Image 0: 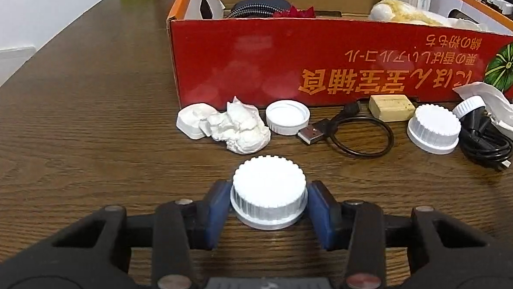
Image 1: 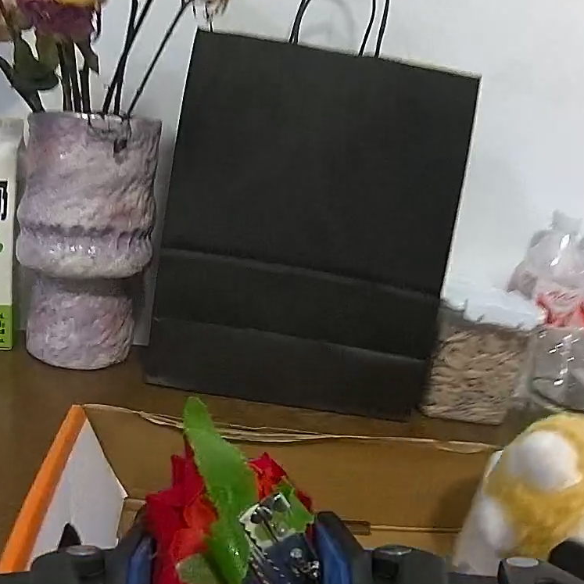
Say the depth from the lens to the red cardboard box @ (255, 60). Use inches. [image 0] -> 8.6 inches
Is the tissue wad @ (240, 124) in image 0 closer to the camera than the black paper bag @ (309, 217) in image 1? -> yes
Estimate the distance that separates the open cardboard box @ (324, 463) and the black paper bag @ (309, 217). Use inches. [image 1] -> 9.4 inches
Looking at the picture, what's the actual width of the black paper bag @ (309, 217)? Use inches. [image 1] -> 10.1 inches
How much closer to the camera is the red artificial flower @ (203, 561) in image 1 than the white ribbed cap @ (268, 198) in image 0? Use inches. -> 1.0 inches
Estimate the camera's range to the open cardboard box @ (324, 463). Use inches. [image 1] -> 14.3 inches
